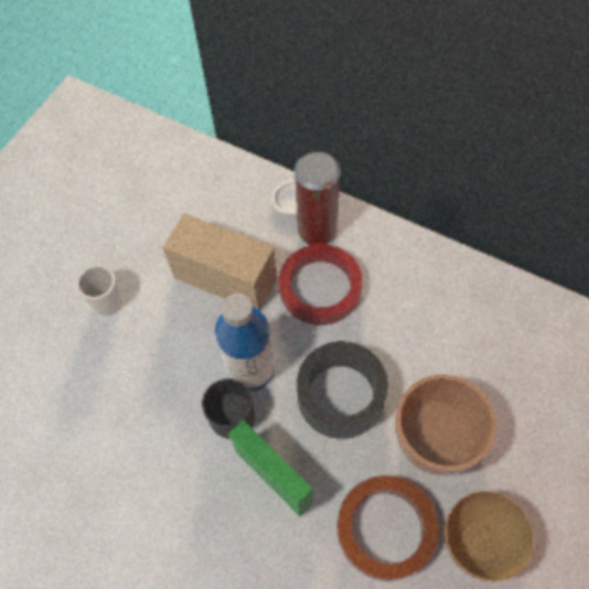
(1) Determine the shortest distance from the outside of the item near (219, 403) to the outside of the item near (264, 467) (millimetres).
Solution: About 7 mm
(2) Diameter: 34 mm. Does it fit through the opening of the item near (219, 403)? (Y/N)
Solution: Y
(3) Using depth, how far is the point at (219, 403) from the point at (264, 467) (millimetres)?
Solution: About 131 mm
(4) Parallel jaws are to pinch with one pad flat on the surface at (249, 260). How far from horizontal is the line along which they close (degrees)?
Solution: About 90 deg
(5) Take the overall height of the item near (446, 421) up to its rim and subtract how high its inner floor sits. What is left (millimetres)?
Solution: About 56 mm
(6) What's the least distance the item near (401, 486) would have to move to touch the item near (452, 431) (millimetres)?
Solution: About 17 mm
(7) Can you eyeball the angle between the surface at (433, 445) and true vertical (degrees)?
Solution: About 90 deg
